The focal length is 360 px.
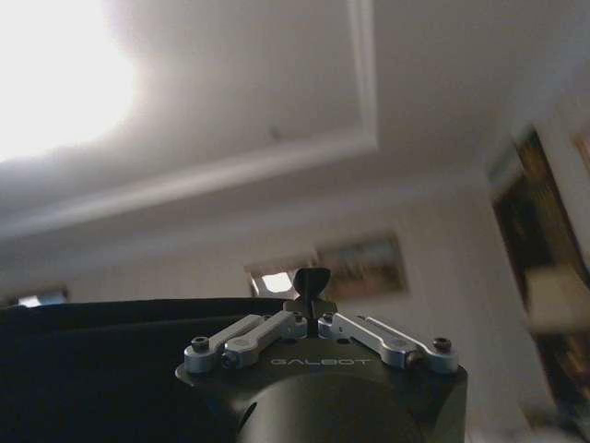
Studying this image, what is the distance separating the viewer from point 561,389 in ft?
8.977

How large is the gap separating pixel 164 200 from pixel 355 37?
2126mm

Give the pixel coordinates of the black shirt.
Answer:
(102, 370)

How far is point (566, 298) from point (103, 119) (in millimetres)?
2773

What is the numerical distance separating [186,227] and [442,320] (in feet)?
9.015

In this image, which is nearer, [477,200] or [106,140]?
[106,140]

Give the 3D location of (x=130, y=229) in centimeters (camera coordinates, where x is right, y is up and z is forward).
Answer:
(-167.2, -5.2, 381.3)

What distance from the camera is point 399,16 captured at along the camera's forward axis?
5.258 feet

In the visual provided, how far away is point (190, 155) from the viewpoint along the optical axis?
9.040ft

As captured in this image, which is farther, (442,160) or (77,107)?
(442,160)

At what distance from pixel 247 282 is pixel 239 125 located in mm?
1839

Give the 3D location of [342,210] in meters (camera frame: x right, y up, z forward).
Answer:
(0.546, 0.138, 3.705)

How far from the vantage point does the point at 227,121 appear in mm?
2390

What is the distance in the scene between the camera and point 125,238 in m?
4.112

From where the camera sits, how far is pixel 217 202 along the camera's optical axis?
11.261 feet

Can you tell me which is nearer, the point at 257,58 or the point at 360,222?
the point at 257,58

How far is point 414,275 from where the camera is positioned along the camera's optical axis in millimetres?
3396

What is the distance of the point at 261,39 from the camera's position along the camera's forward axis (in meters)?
1.776
